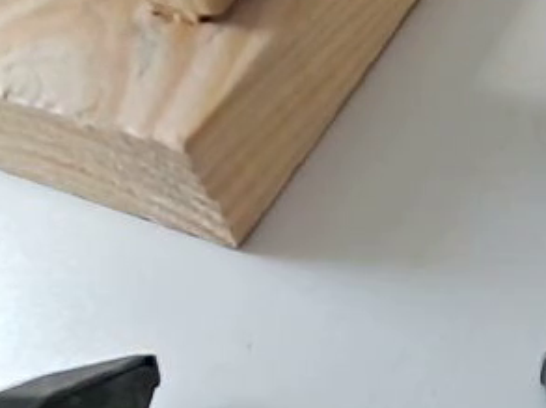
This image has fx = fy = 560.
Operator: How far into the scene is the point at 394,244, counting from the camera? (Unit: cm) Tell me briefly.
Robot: The depth of the point at 394,244 is 11.7 cm.
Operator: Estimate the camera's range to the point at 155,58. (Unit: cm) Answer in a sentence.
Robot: The point at 155,58 has a depth from the camera of 12.8 cm.
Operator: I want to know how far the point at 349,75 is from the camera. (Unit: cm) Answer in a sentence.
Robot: The range from the camera to the point at 349,75 is 14.8 cm.
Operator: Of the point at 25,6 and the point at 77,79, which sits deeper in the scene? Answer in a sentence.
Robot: Of the point at 25,6 and the point at 77,79, the camera is farther from the point at 25,6.
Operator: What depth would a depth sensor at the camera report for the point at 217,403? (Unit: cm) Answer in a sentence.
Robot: The z-distance from the camera to the point at 217,403 is 10.3 cm.
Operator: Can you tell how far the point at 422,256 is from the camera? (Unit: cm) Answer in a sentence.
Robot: Looking through the camera, the point at 422,256 is about 11.4 cm away.
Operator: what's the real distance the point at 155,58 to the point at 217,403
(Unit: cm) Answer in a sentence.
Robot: The direct distance between the point at 155,58 and the point at 217,403 works out to 7.1 cm.
